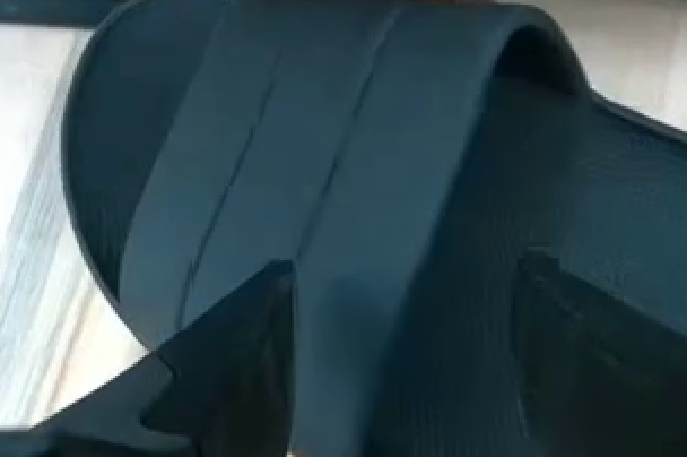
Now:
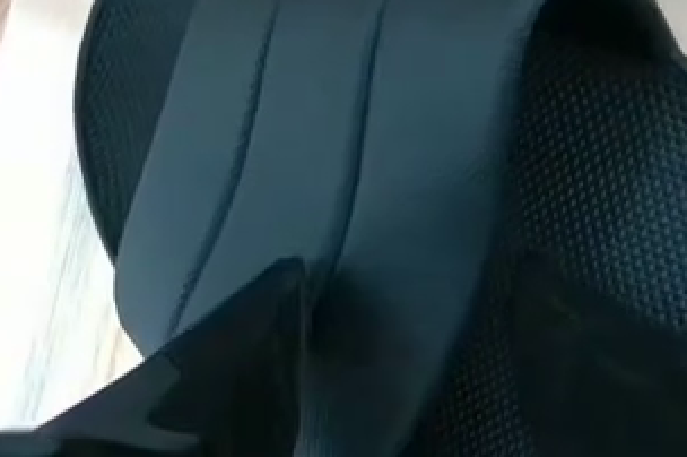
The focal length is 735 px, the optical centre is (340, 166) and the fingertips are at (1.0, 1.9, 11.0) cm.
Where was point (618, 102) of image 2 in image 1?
[544, 126]
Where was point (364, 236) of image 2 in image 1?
[348, 239]
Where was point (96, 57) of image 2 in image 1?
[87, 85]
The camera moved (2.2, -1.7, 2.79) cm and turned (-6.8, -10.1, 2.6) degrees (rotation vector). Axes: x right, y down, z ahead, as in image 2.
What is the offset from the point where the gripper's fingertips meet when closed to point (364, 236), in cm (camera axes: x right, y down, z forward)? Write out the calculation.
In image 1: (348, 239)
Lens distortion: small
Corrected for the turn = (348, 239) rotated by (6.8, 10.1, -2.6) degrees = (480, 148)
Parallax in x = 480 - 364 = 116 px
Pixels from centre = 480 - 340 = 140 px
Depth = (focal length * move right - pixels from centre * move ahead) / parallax = (735 * 2.2 - 140 * 2.79) / 116 = (1617 - 390.6) / 116 = 1226.4 / 116 = 10.6 cm
Right of the camera = (x - centre x) * depth / focal length = (364 - 340) * 10.6 / 735 = 0.3 cm
Down from the camera = (y - centre y) * depth / focal length = (236 - 166) * 10.6 / 735 = 1.0 cm
From the fingertips = (right, down, depth) - fingertips = (0.3, 1.0, 10.6) - (1.0, 1.9, 11.0) = (-0.7, -0.9, -0.4) cm
Would closing now pinch that exact spot? yes
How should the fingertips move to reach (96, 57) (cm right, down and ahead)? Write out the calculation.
In image 1: (87, 85)
Lens distortion: small
Corrected for the turn = (87, 85) rotated by (6.8, 10.1, -2.6) degrees = (216, 9)
Parallax in x = 216 - 96 = 120 px
Pixels from centre = 216 - 340 = -124 px
Depth = (focal length * move right - pixels from centre * move ahead) / parallax = (735 * 2.2 - (-124) * 2.79) / 120 = (1617 - (-345.96)) / 120 = 1962.96 / 120 = 16.4 cm
Right of the camera = (x - centre x) * depth / focal length = (96 - 340) * 16.4 / 735 = -5.4 cm
Down from the camera = (y - centre y) * depth / focal length = (57 - 166) * 16.4 / 735 = -2.4 cm
From the fingertips = (right, down, depth) - fingertips = (-5.4, -2.4, 16.4) - (1.0, 1.9, 11.0) = (-6.4, -4.3, 5.4) cm
Would closing now pinch that exact spot? no
